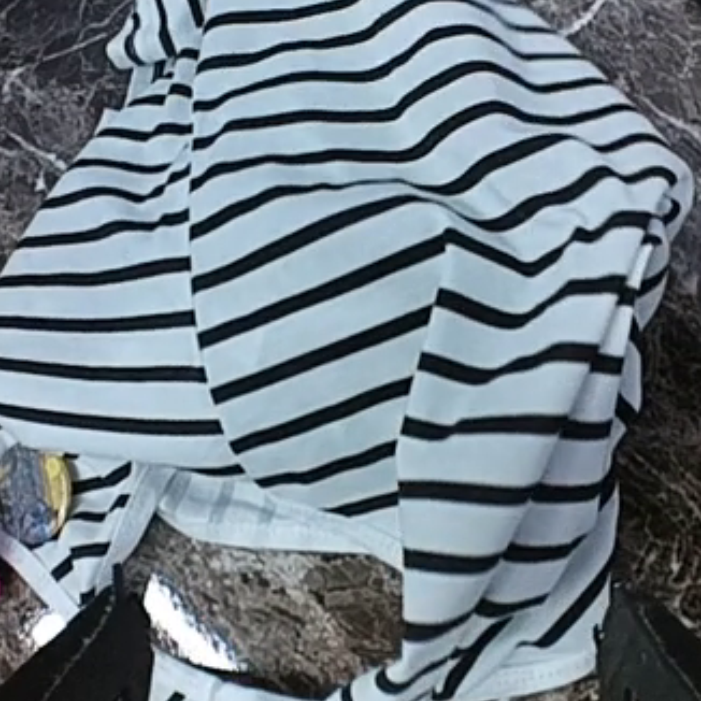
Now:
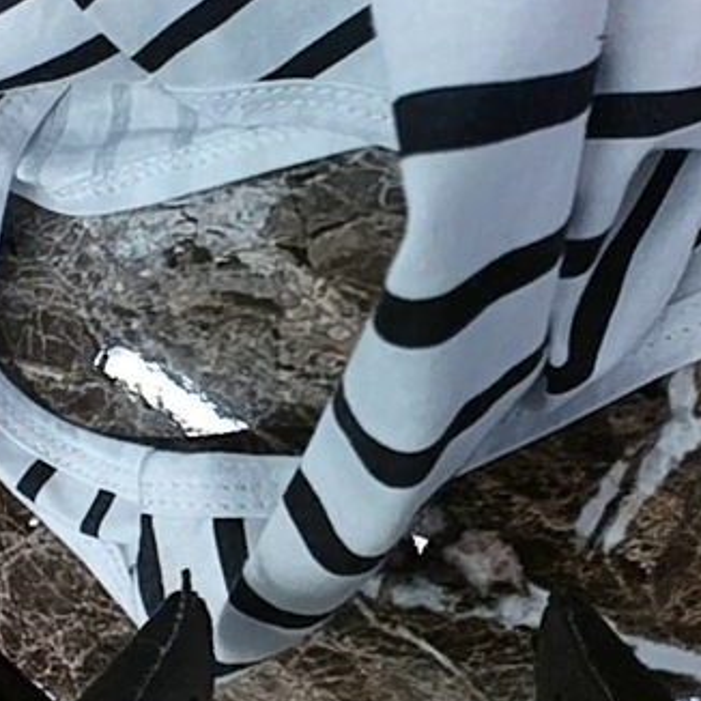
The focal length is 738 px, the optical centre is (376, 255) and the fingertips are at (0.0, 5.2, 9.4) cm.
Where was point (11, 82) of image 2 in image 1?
[175, 466]
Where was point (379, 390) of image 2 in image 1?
out of view
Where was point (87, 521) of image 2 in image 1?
out of view
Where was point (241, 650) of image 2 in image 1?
out of view
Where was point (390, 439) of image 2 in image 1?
out of view
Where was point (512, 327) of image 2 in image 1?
[425, 682]
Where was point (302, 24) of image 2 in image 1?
[351, 492]
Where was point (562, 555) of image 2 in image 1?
out of view
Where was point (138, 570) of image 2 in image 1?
out of view
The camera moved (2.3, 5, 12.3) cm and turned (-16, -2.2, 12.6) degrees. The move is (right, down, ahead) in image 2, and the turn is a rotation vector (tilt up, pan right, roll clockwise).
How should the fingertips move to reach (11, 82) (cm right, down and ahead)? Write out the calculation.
Same point in image 1: (175, 466)
Lens distortion: too large to triangulate
Depth by eye ~ 13.4 cm
Right of the camera ~ -7.4 cm
Down from the camera ~ -3.5 cm
From the fingertips = (right, down, depth) - fingertips = (-7.4, -3.5, 13.4) - (0.0, 5.2, 9.4) = (-7.4, -8.7, 4.0) cm
Would the fingertips close on that exact spot? no
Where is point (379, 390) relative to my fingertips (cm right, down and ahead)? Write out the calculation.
Same point in image 1: out of view, so can't triangulate
Depth by eye ~ 7.5 cm
Right of the camera = (x - centre x) * depth / focal length = (379 - 376) * 7.5 / 738 = 0.0 cm
Down from the camera = (y - centre y) * depth / focal length = (390 - 255) * 7.5 / 738 = 1.4 cm
From the fingertips = (right, down, depth) - fingertips = (0.0, 1.4, 7.5) - (0.0, 5.2, 9.4) = (0.0, -3.8, -1.9) cm
Would the fingertips close on that exact spot? no
